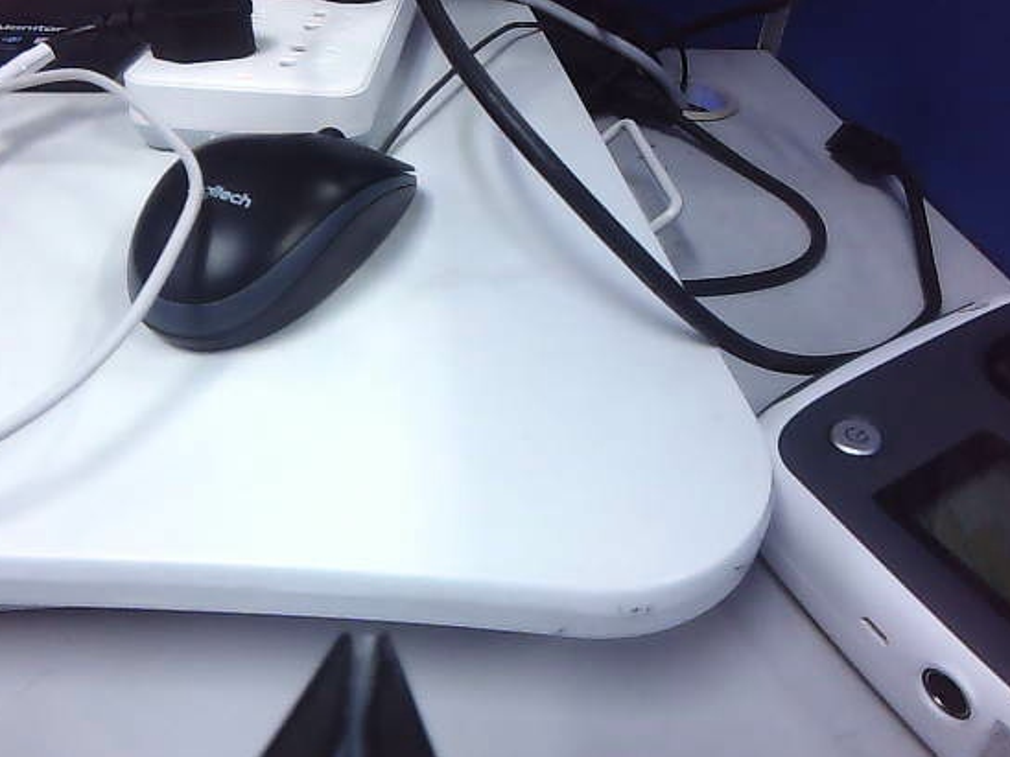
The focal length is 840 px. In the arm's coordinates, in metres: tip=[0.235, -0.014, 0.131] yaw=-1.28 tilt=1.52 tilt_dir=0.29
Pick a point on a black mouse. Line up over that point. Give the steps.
Black mouse: at (264, 232)
Going straight down, the gripper lands: below the image
Offset right in the image ≈ -0.042 m
Offset up in the image ≈ 0.149 m
Image right, in the arm's axes = (cos(yaw), sin(yaw)) = (cos(-1.28), sin(-1.28)) = (0.287, -0.958)
Image up, in the arm's axes = (-sin(yaw), cos(yaw)) = (0.958, 0.287)
Move = offset right * image right + offset up * image up = -0.042 * (0.287, -0.958) + 0.149 * (0.958, 0.287) = (0.131, 0.083) m
New position = tip + move = (0.235, -0.014) + (0.131, 0.083) = (0.366, 0.069) m
Length of the move = sqrt(0.131^2 + 0.083^2) = 0.155 m
Lined up to begin with (within 0.02 m)? 0.155 >= 0.02, so no
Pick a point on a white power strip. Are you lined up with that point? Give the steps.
White power strip: at (273, 54)
Going straight down, the gripper lands: below the image
Offset right in the image ≈ -0.063 m
Offset up in the image ≈ 0.283 m
Image right, in the arm's axes = (cos(yaw), sin(yaw)) = (cos(-1.28), sin(-1.28)) = (0.287, -0.958)
Image up, in the arm's axes = (-sin(yaw), cos(yaw)) = (0.958, 0.287)
Move = offset right * image right + offset up * image up = -0.063 * (0.287, -0.958) + 0.283 * (0.958, 0.287) = (0.253, 0.142) m
New position = tip + move = (0.235, -0.014) + (0.253, 0.142) = (0.488, 0.128) m
Length of the move = sqrt(0.253^2 + 0.142^2) = 0.290 m
Lined up (within 0.02 m)? 0.290 >= 0.02, so no
